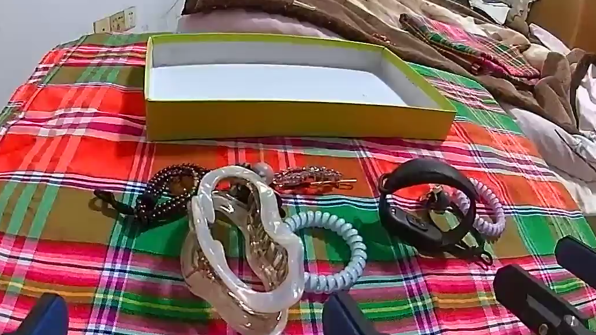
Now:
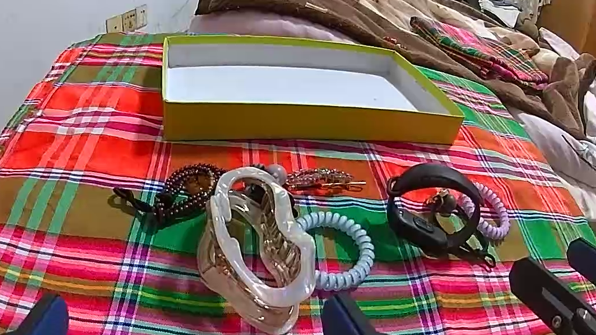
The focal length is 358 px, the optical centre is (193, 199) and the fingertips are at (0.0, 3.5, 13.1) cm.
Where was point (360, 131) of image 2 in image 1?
[350, 127]
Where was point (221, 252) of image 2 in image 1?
[203, 256]
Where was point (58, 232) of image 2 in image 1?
[38, 237]
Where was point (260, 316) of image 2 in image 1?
[246, 322]
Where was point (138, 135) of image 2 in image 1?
[121, 136]
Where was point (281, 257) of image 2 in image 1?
[268, 259]
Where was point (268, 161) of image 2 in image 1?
[254, 160]
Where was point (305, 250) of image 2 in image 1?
[293, 251]
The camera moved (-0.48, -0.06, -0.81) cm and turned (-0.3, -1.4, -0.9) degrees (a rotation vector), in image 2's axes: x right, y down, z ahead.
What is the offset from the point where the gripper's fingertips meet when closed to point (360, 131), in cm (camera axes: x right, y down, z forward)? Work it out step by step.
Match in image 1: (350, 127)
Lens distortion: too large to triangulate
Depth ≈ 27.0 cm
Right of the camera ≈ 13.9 cm
Down from the camera ≈ -5.6 cm
From the fingertips = (right, down, depth) - fingertips = (13.9, -5.6, 27.0) - (0.0, 3.5, 13.1) = (13.9, -9.1, 13.9) cm
Between the fingers? no
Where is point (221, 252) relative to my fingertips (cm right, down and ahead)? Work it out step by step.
Match in image 1: (203, 256)
Lens distortion: small
Without the rotation = (203, 256) rotated by (0.3, 1.4, 0.9) degrees = (211, 254)
Disparity in x = 211 - 221 = -10 px
Pixels from centre = 211 - 193 = 18 px
Depth = (focal length · move right - pixels from centre · move ahead) / disparity = (358 · (-0.48) - 18 · (-0.81)) / (-10) = (-171.84 - (-14.58)) / (-10) = -157.26 / (-10) = 15.7 cm
Right of the camera = (x - centre x) · depth / focal length = (221 - 193) · 15.7 / 358 = 1.2 cm
Down from the camera = (y - centre y) · depth / focal length = (252 - 199) · 15.7 / 358 = 2.3 cm
From the fingertips = (right, down, depth) - fingertips = (1.2, 2.3, 15.7) - (0.0, 3.5, 13.1) = (1.2, -1.2, 2.6) cm
Between the fingers? no
